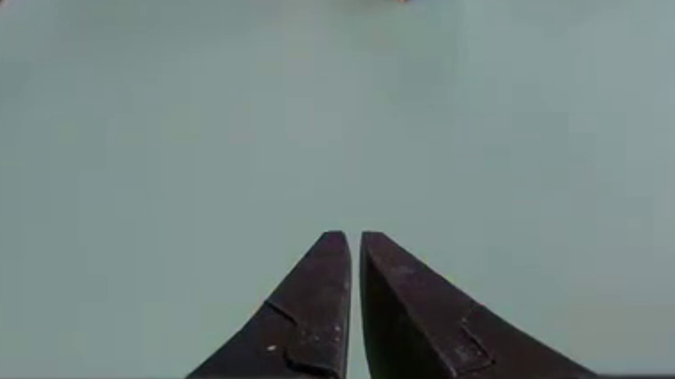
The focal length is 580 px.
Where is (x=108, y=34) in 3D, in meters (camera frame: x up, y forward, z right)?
(0.093, 0.339, -0.138)

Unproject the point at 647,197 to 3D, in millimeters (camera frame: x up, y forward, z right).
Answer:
(-4, 302, 157)

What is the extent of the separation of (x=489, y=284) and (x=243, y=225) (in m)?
0.12

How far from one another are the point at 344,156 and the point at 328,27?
0.291ft

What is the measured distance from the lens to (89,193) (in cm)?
29.4

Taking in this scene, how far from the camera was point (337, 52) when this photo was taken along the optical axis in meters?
0.34

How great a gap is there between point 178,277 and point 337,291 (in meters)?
0.21

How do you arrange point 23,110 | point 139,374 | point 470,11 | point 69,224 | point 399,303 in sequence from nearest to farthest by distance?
point 399,303 < point 139,374 < point 69,224 < point 23,110 < point 470,11

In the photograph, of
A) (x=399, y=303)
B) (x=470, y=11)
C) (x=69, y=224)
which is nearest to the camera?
(x=399, y=303)

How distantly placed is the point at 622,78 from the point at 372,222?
0.556 feet

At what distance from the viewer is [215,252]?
0.928ft

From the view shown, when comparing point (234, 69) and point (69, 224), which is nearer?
point (69, 224)

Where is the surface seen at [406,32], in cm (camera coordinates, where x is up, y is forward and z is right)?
(9.3, 34.4, 4.1)

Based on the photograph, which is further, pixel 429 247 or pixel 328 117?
pixel 328 117

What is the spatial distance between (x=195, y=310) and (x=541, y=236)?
17.1cm

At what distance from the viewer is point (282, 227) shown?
289mm

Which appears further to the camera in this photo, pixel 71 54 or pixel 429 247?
pixel 71 54

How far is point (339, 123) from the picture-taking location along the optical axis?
12.44 inches

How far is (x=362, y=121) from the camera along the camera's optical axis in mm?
317

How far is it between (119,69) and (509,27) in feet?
0.76

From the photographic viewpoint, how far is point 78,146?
1.002 ft

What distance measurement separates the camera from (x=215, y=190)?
297 mm

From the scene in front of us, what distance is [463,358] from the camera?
0.06 metres
